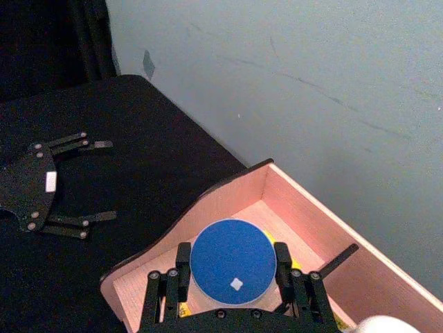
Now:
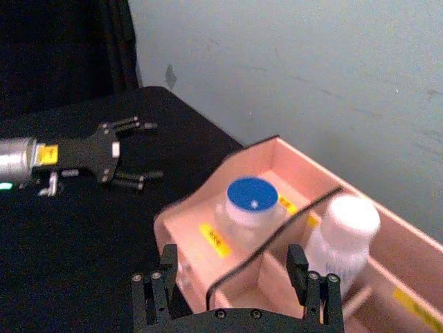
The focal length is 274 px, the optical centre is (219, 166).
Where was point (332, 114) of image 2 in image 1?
[342, 129]
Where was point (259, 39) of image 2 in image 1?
[251, 24]
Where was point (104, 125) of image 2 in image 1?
[37, 146]
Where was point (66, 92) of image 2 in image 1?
[29, 80]
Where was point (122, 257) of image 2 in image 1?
[69, 312]
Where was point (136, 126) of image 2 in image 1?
[84, 145]
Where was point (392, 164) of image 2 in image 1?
[421, 201]
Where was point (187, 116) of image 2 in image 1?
[166, 114]
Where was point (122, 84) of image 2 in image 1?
[96, 70]
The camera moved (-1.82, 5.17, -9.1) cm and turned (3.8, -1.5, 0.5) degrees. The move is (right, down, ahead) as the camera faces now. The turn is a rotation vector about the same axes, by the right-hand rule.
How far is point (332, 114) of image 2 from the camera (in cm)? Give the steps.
In image 1: (342, 129)
Lens distortion: small
Without the rotation = (342, 129) rotated by (-3.8, 1.5, -0.5) degrees = (350, 146)
Disparity in y = 146 - 114 = 32 px
Pixels from centre = 146 - 166 = -20 px
Depth = (focal length * move down - pixels from centre * move ahead) / disparity = (274 * 5.17 - (-20) * (-9.1)) / 32 = (1416.58 - 182) / 32 = 1234.58 / 32 = 38.6 cm
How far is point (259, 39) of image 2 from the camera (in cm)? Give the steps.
In image 1: (251, 24)
Lens distortion: small
Without the rotation = (251, 24) rotated by (-3.8, 1.5, -0.5) degrees = (256, 46)
Disparity in y = 46 - 39 = 7 px, too small to triangulate
Depth: about 44.5 cm
